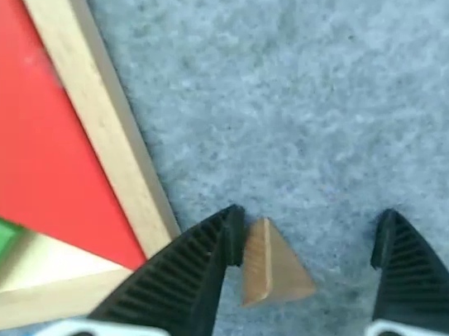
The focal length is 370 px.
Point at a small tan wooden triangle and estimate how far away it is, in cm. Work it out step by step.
Location: (269, 265)
Edge pixels: (279, 231), (279, 301)
Size in pixels = 301 - 231 = 70 px
Physical size ~ 2.0 cm
Distance from the camera = focal length * physical size / size in pixels = 370 * 2.0 / 70 = 10.6 cm
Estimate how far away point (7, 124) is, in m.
0.09
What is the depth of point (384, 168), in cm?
10.8
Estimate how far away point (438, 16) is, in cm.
9.0
